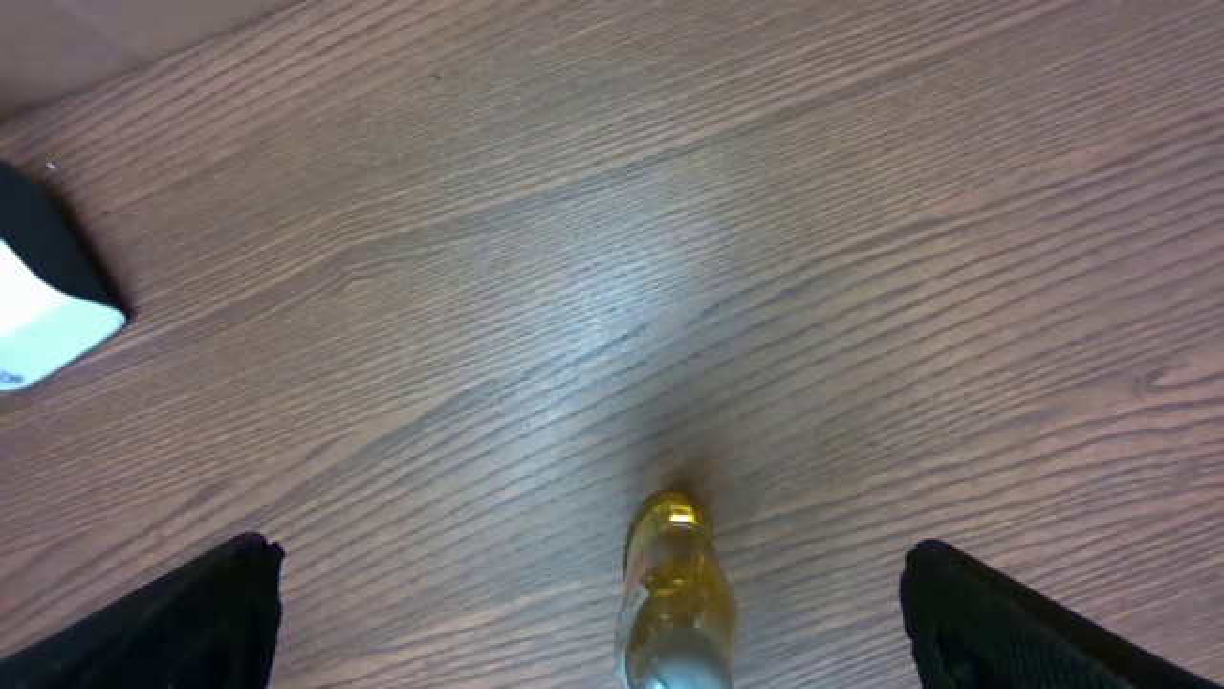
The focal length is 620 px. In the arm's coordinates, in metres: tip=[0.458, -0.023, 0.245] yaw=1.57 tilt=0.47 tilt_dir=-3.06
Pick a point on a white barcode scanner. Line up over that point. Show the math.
White barcode scanner: at (62, 314)
Spot straight below the gripper: (628, 423)
Offset right in the image ≈ -0.304 m
Offset up in the image ≈ 0.058 m
Image right, in the arm's axes = (cos(yaw), sin(yaw)) = (cos(1.57), sin(1.57)) = (0.001, 1.000)
Image up, in the arm's axes = (-sin(yaw), cos(yaw)) = (-1.000, 0.001)
Move = offset right · image right + offset up · image up = -0.304 · (0.001, 1.000) + 0.058 · (-1.000, 0.001) = (-0.058, -0.304) m
Target = tip + move = (0.458, -0.023) + (-0.058, -0.304) = (0.400, -0.327) m
Length of the move = √((-0.058)² + (-0.304)²) = 0.309 m
Already lined up (within 0.02 m)? 0.309 ≥ 0.02, so no
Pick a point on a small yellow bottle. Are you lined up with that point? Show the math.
Small yellow bottle: at (677, 609)
Spot straight below the gripper: (628, 423)
Offset right in the image ≈ 0.018 m
Offset up in the image ≈ -0.047 m
Image right, in the arm's axes = (cos(yaw), sin(yaw)) = (cos(1.57), sin(1.57)) = (0.001, 1.000)
Image up, in the arm's axes = (-sin(yaw), cos(yaw)) = (-1.000, 0.001)
Move = offset right · image right + offset up · image up = 0.018 · (0.001, 1.000) + (-0.047) · (-1.000, 0.001) = (0.047, 0.018) m
Target = tip + move = (0.458, -0.023) + (0.047, 0.018) = (0.505, -0.005) m
Length of the move = √(0.047² + 0.018²) = 0.050 m
Lined up (within 0.02 m)? 0.050 ≥ 0.02, so no
